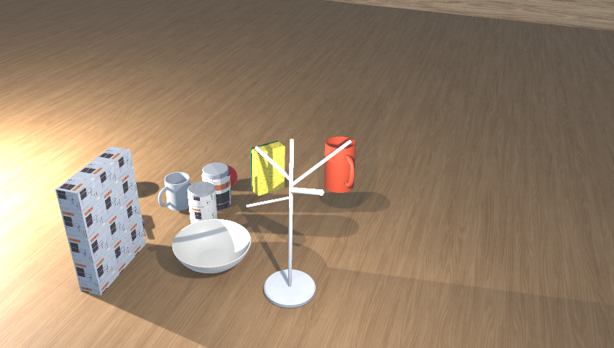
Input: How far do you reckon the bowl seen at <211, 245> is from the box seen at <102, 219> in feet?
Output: 1.0 feet
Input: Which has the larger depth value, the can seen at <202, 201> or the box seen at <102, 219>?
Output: the can
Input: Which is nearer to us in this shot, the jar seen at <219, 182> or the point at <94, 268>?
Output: the point at <94, 268>
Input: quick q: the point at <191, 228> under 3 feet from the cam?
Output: no
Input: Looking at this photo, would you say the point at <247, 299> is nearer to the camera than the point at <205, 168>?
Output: yes
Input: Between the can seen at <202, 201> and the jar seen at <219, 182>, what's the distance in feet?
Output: 0.3 feet
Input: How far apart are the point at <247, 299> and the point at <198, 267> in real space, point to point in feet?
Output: 0.4 feet
